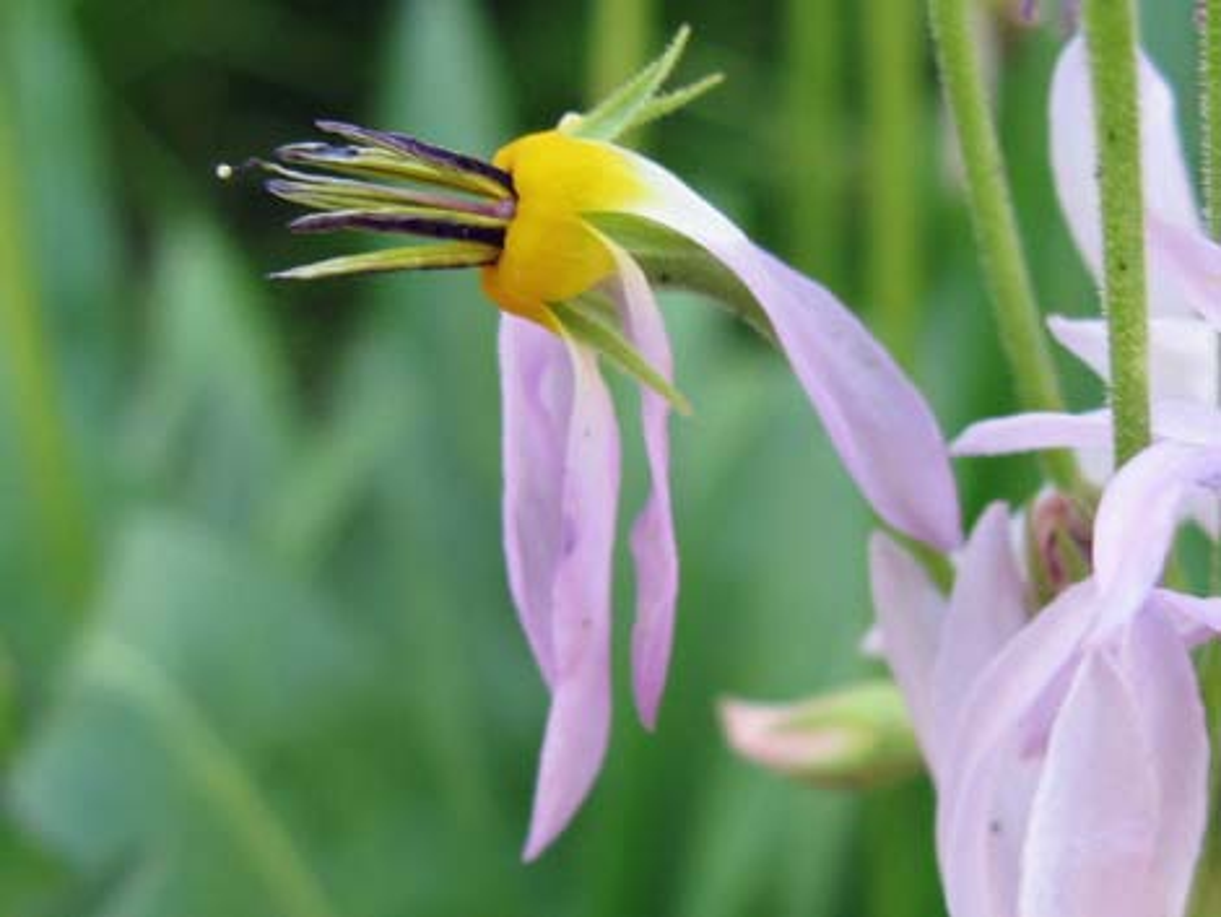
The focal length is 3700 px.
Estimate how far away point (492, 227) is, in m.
0.119
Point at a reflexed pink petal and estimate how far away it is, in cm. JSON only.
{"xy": [578, 609], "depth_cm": 11.7}
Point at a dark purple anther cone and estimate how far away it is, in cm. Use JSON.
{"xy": [398, 227], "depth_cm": 11.8}
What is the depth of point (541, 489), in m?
0.122
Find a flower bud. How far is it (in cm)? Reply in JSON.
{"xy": [830, 736], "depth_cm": 14.2}
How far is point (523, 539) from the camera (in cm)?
12.2
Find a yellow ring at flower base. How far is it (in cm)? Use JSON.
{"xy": [557, 222], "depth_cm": 11.7}
